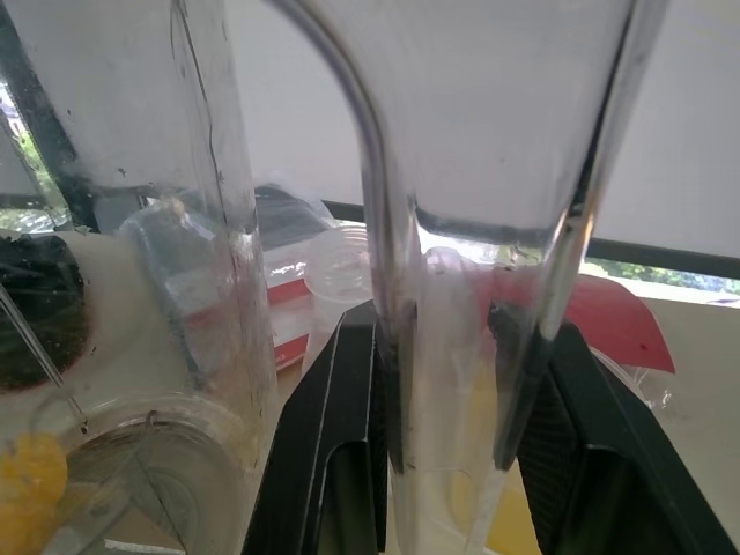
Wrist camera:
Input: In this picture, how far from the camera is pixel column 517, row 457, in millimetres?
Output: 75 millimeters.
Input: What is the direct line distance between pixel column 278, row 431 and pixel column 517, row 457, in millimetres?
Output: 41 millimeters.
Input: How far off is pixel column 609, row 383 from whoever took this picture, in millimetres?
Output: 68 millimeters.
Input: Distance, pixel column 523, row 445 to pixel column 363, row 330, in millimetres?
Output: 32 millimeters.
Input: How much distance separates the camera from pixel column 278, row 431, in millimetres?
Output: 61 millimeters.
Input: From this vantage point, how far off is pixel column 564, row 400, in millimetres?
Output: 64 millimeters.
